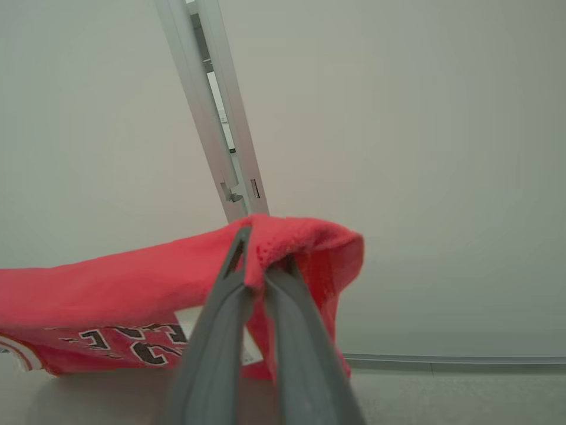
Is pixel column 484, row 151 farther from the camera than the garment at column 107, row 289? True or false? true
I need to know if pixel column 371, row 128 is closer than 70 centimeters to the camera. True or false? true
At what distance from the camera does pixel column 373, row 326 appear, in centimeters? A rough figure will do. about 58 centimeters
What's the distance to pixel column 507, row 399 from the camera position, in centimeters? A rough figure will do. about 31 centimeters
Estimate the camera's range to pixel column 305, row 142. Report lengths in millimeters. about 432 millimeters
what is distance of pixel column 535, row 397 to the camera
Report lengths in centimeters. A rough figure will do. about 30 centimeters
